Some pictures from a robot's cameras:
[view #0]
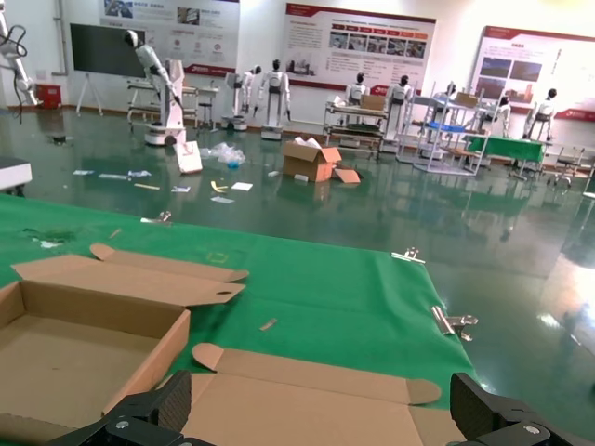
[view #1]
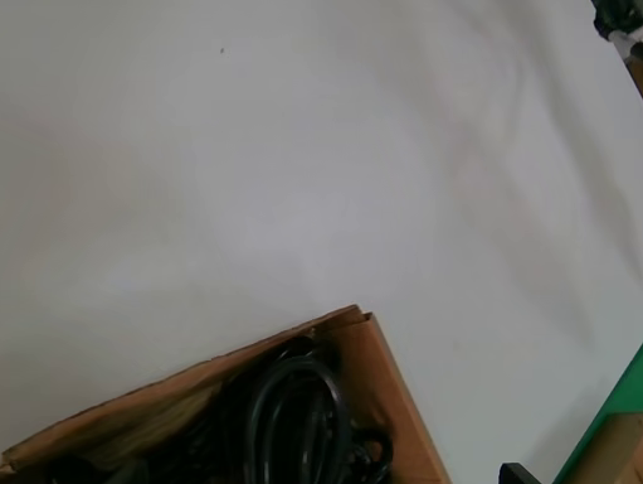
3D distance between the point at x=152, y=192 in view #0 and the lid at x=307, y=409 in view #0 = 11.5 feet
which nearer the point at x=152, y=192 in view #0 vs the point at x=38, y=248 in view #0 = The point at x=38, y=248 in view #0
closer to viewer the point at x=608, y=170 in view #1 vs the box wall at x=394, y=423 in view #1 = The box wall at x=394, y=423 in view #1
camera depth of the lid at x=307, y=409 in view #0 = 1.3 feet
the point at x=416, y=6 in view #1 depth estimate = 1.7 feet
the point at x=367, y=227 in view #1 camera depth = 1.2 feet
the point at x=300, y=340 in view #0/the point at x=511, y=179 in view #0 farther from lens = The point at x=511, y=179 in view #0
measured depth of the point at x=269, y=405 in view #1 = 0.7 feet
